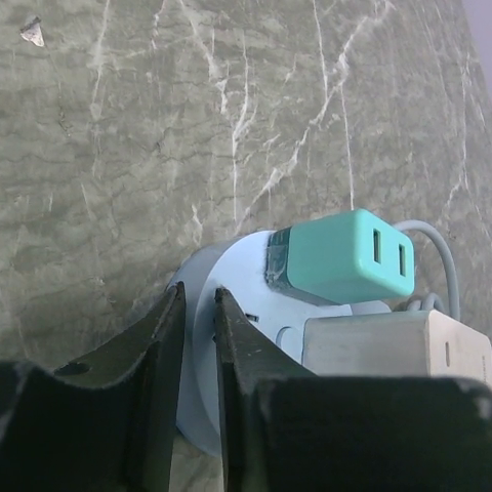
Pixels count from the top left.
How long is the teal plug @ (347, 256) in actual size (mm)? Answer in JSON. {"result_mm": 58}
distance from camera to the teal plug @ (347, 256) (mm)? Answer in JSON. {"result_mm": 140}
